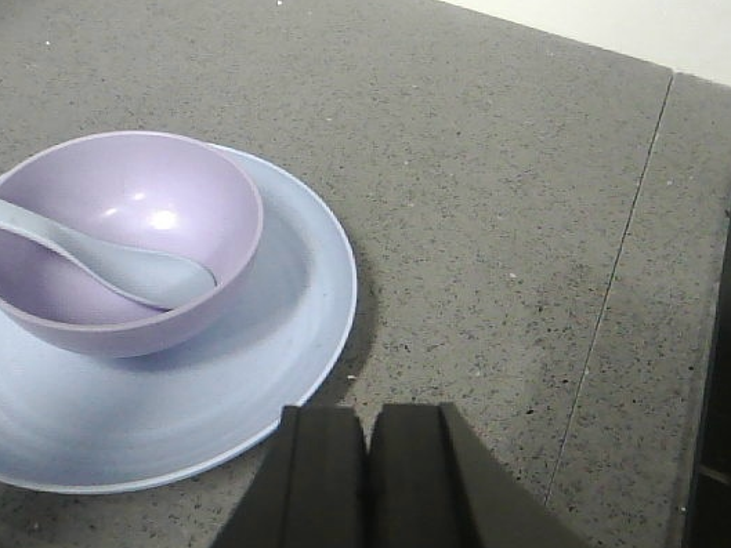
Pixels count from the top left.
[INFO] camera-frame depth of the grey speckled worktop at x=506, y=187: 463 millimeters
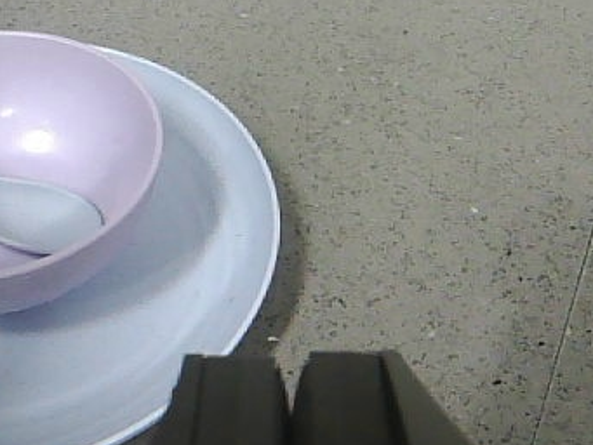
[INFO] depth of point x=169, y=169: 395 millimeters
